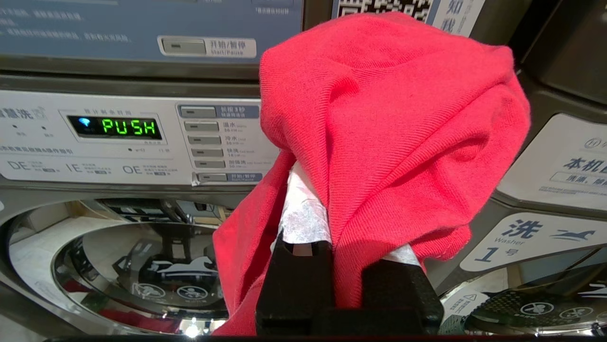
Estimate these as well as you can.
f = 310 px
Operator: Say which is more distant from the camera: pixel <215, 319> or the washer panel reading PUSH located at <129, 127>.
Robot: pixel <215, 319>
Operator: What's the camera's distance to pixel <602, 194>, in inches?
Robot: 12.0 in
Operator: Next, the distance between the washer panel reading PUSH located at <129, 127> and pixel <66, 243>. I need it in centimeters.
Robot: 28.7 cm
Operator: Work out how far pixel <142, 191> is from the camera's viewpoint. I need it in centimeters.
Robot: 32.2 cm
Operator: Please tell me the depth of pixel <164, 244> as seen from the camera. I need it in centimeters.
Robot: 45.1 cm
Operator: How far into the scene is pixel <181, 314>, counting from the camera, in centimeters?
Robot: 63.8 cm
